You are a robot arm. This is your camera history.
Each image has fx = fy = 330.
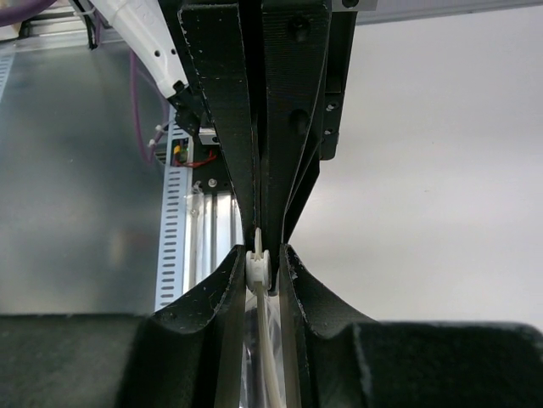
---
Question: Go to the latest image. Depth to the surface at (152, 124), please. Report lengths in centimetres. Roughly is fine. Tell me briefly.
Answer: Its depth is about 59 centimeters.

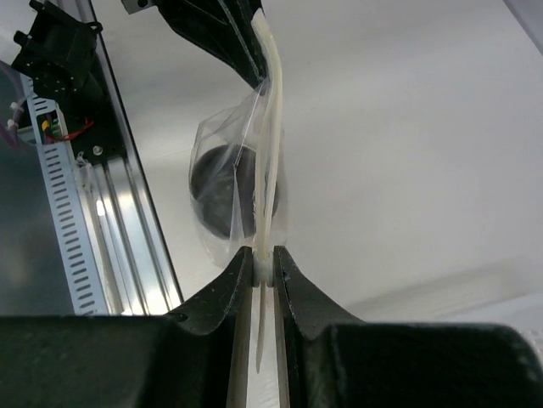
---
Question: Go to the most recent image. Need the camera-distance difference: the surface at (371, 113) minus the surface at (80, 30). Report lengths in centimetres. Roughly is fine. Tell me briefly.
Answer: The surface at (371, 113) is 14 centimeters farther back.

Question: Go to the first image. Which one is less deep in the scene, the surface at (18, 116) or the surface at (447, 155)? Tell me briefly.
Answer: It looks like the surface at (447, 155) is nearer.

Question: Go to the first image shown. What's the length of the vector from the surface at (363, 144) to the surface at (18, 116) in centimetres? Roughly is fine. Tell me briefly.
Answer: Best guess: 64 centimeters.

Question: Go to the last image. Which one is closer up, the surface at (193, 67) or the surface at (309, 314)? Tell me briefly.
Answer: The surface at (309, 314) sits closer.

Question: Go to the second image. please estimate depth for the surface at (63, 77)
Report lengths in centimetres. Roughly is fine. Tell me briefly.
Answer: It's roughly 39 centimeters from the lens.

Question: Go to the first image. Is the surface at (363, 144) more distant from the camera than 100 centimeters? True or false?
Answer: False

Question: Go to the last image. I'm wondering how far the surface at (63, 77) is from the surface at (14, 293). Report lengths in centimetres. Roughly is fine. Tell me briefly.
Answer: 28 centimeters

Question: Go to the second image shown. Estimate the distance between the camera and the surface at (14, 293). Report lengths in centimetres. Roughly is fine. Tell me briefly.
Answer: That's 42 centimeters.

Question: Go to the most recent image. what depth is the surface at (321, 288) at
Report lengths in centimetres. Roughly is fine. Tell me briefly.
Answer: Around 45 centimeters.

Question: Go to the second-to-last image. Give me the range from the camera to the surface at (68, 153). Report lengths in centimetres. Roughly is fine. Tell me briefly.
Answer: About 58 centimeters from the camera.

